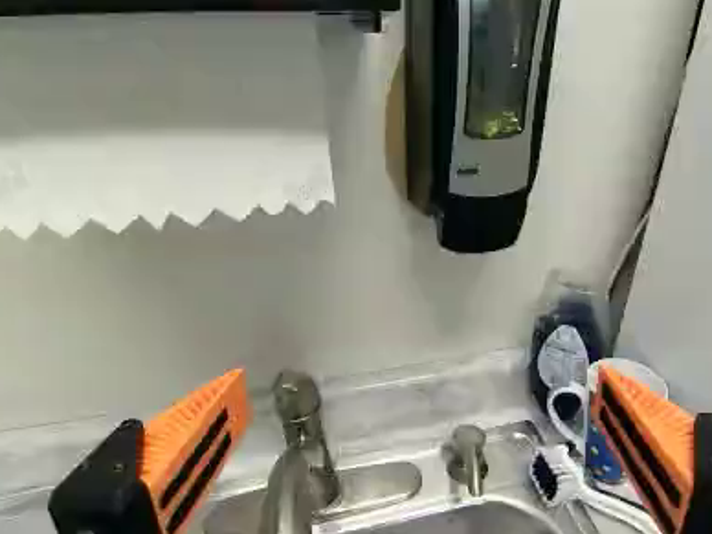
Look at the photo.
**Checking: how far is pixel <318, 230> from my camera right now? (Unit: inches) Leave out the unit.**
19.7

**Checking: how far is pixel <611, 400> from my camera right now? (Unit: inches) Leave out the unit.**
6.0

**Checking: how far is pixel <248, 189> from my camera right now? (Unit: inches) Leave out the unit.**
10.8

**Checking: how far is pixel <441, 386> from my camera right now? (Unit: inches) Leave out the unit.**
23.6

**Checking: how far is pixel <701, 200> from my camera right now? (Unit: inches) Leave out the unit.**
15.7

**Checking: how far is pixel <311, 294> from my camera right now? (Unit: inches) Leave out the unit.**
21.2

